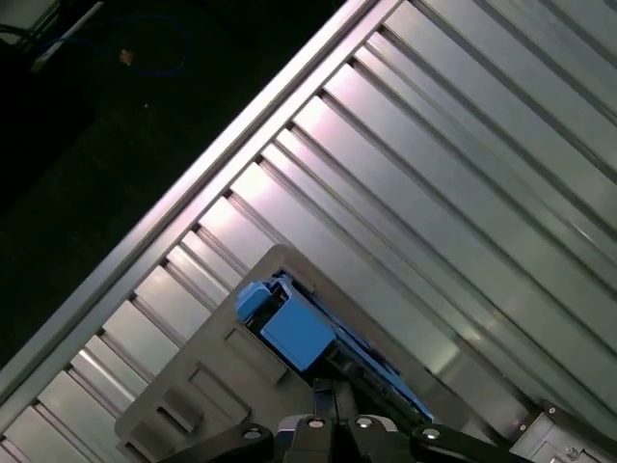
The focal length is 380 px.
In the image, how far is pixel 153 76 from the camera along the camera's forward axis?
3.699 ft

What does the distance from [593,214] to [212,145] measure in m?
0.335

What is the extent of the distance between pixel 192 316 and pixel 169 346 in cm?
3.1

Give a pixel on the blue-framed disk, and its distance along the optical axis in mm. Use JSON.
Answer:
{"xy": [300, 333], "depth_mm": 165}

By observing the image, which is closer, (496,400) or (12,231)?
(496,400)

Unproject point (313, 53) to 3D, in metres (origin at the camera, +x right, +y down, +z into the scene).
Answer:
(0.004, -0.158, 0.329)

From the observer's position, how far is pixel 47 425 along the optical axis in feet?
1.019

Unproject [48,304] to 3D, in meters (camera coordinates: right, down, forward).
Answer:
(-0.759, 0.198, 1.100)

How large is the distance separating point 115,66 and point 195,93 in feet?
0.846

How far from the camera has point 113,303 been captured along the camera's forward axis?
1.048 feet

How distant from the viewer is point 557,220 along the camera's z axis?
32.7 cm

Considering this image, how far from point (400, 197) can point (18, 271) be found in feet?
3.989

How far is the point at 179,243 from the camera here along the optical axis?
32.5cm

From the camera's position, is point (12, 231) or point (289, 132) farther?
point (12, 231)

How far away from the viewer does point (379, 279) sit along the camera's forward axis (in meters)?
0.323

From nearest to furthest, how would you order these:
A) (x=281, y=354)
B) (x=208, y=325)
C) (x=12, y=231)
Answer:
1. (x=281, y=354)
2. (x=208, y=325)
3. (x=12, y=231)

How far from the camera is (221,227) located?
32.4 cm

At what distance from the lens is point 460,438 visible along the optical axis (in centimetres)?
10.2
